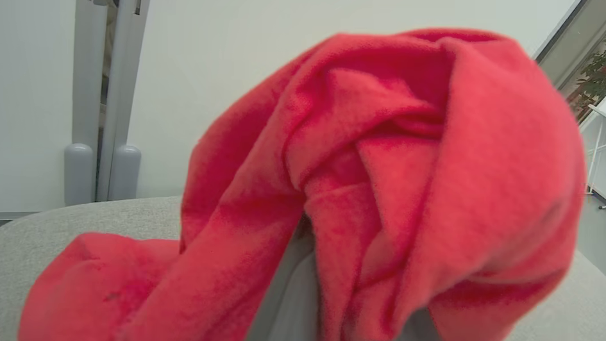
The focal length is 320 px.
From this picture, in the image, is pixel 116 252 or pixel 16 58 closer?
pixel 116 252

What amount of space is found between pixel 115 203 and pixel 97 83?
0.855 feet

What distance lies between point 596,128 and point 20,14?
4.097 metres

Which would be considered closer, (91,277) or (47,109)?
(91,277)

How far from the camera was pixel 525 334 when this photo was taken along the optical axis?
1.236 ft

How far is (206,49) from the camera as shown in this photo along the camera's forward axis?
52.7 centimetres

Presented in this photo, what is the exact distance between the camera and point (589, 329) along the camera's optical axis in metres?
0.443

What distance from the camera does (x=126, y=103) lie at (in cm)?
54.2

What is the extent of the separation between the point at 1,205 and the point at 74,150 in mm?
171

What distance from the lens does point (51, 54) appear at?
17.85 inches

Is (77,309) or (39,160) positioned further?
(39,160)

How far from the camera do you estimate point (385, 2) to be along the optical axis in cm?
58.0

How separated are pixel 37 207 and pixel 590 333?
95.4 cm

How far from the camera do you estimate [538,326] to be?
15.76 inches

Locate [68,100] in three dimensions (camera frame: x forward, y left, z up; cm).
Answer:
(50.3, 35.6, 10.8)

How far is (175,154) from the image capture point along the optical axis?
0.643 m

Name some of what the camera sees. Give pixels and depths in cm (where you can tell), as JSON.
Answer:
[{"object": "seat", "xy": [18, 225], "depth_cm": 30.5}, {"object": "bunched red garment", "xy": [402, 161]}]

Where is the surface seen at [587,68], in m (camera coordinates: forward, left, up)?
(3.398, -3.422, 1.233)
